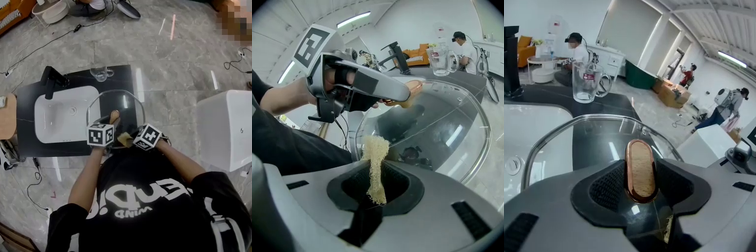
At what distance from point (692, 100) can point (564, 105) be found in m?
5.116

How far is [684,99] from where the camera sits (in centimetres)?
257.4

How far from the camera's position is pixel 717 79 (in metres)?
2.864

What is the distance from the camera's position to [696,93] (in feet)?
12.752

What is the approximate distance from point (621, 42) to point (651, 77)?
1427 mm

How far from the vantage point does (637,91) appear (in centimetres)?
248.3

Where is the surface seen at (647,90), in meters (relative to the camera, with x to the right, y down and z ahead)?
(0.604, -1.204, 2.893)

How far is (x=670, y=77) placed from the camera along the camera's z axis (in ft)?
11.179

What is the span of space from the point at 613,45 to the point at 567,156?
304.9 cm

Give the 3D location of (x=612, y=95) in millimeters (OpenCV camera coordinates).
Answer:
(-68, -110, 324)

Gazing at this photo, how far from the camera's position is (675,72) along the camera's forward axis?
10.733 feet

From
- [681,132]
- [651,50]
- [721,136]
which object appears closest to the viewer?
[721,136]

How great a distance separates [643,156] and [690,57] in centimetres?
486.2

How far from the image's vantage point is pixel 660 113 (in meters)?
2.058

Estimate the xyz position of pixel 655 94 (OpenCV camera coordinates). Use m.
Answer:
(0.846, -1.052, 2.867)

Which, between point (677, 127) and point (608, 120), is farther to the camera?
point (677, 127)

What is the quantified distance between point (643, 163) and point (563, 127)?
157 millimetres

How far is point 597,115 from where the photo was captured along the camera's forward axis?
21.0cm

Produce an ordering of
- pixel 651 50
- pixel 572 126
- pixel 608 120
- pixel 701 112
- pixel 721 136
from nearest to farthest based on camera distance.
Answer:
pixel 572 126, pixel 608 120, pixel 721 136, pixel 651 50, pixel 701 112

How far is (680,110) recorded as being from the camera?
2763mm

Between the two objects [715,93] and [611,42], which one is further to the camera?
[715,93]

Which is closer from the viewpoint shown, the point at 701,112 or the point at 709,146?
the point at 709,146

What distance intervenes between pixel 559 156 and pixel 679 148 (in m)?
1.217
